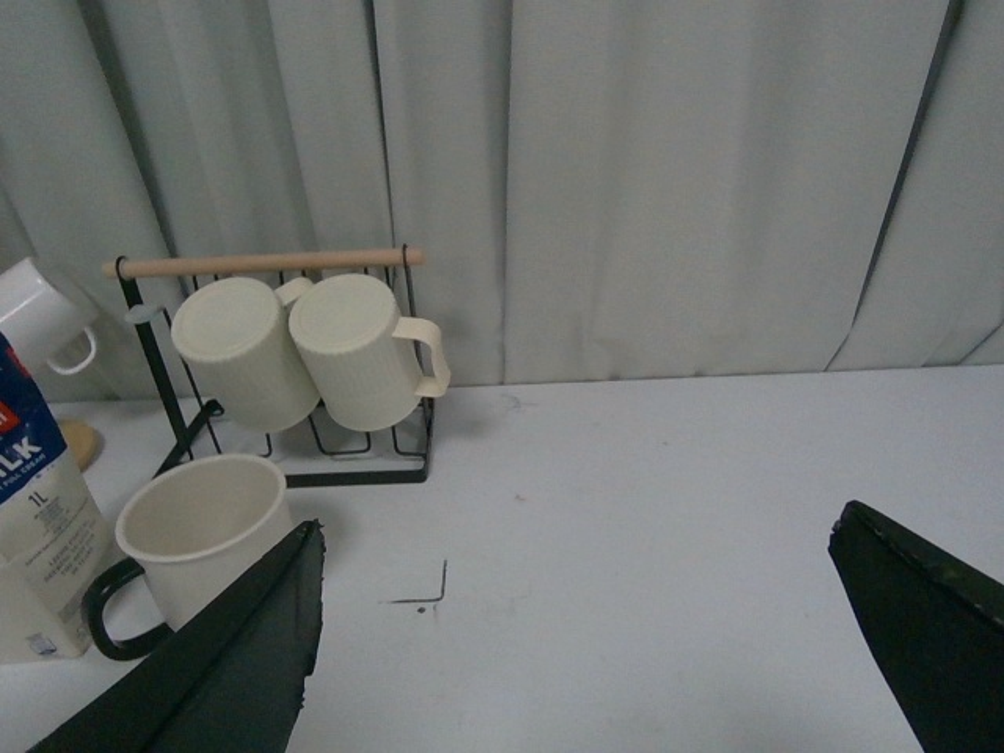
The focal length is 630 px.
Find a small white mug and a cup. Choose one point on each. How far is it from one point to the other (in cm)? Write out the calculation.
Small white mug: pixel (47, 312), depth ≈ 48.3 cm
Cup: pixel (353, 338), depth ≈ 42.0 cm
Offset across the image ≈ 25.6 cm
Depth offset = 48.3 − 42.0 = 6.3 cm
Total distance = √(offset across the image² + depth offset²) = √(25.6² + 6.3²) = 26.4 cm
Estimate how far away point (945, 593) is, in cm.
7.6
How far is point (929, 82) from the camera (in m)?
0.49
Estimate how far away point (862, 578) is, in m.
0.09
